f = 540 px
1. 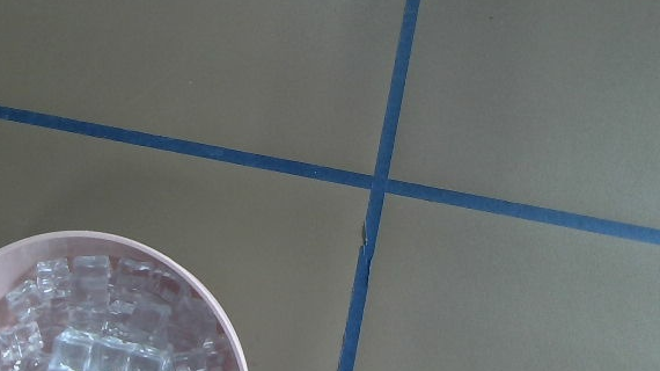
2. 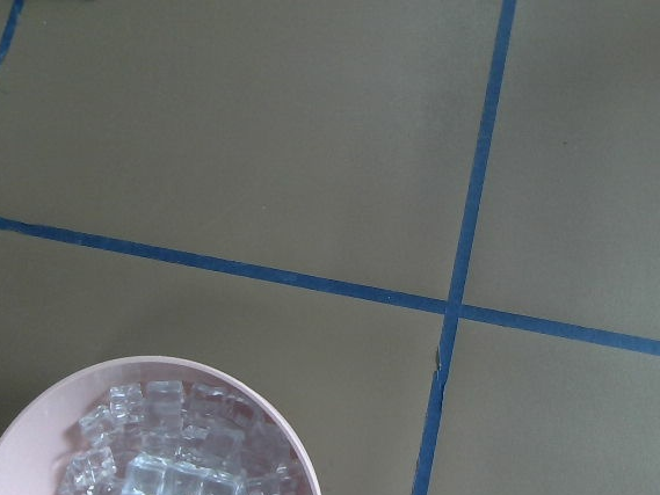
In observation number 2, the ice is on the left.
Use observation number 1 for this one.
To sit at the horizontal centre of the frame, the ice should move right.
